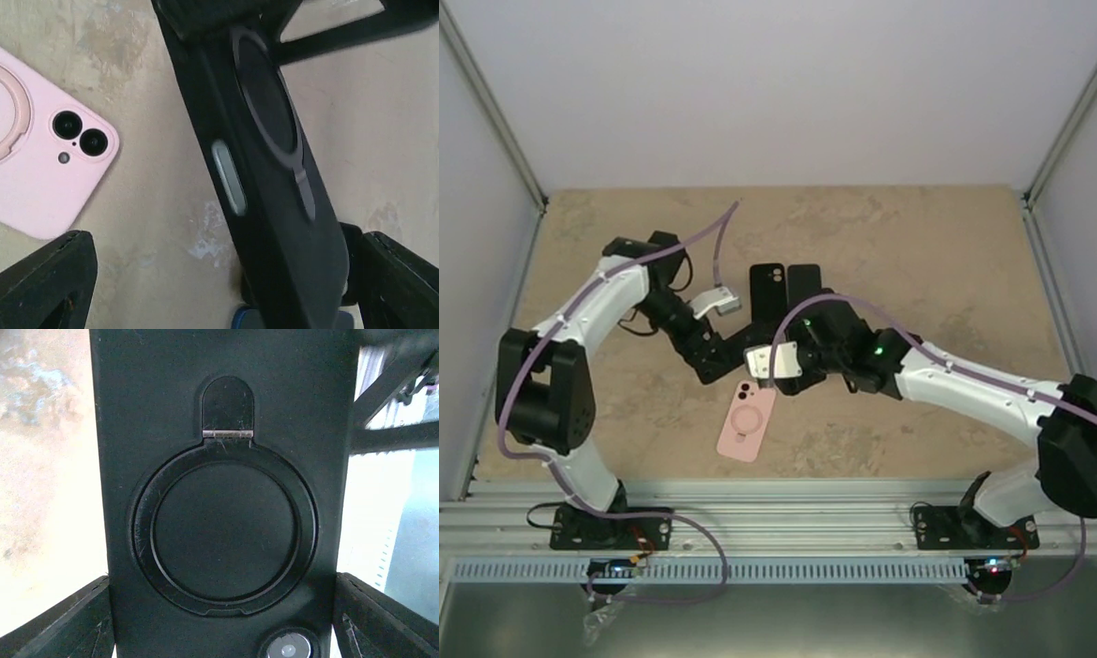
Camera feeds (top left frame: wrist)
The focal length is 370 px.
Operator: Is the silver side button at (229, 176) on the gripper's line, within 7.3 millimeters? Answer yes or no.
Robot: no
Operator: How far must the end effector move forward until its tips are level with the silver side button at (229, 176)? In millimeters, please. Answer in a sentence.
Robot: Ignoring sideways offset, the silver side button at (229, 176) is ahead of the fingertips along the approach axis by 8 millimeters.
